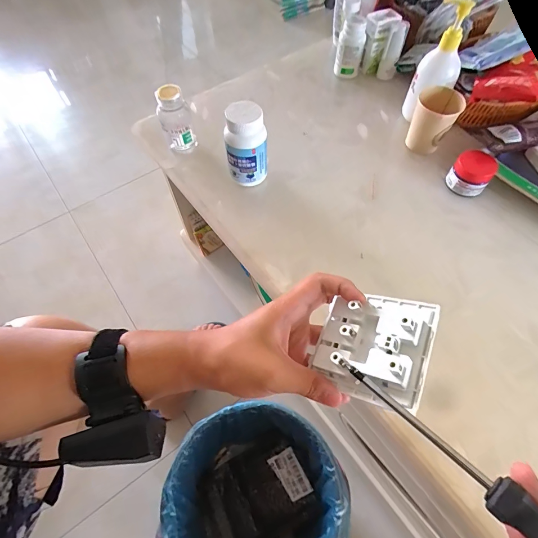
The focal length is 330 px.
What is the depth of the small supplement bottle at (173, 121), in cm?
51.6
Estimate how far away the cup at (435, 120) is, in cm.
53.3
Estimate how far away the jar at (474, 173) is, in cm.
49.7
